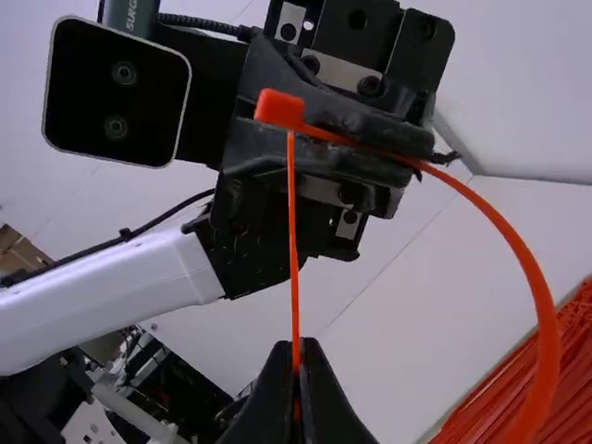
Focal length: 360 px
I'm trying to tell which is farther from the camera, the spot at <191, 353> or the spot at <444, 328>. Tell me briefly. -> That would be the spot at <191, 353>.
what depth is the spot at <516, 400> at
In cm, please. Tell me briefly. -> It's 40.7 centimeters away.
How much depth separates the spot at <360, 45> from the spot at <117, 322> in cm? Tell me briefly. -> 10.9 centimeters farther.
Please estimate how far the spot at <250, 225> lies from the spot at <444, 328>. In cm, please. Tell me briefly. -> Around 52.7 centimeters, point to point.
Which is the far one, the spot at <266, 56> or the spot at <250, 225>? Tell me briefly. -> Looks like the spot at <250, 225>.
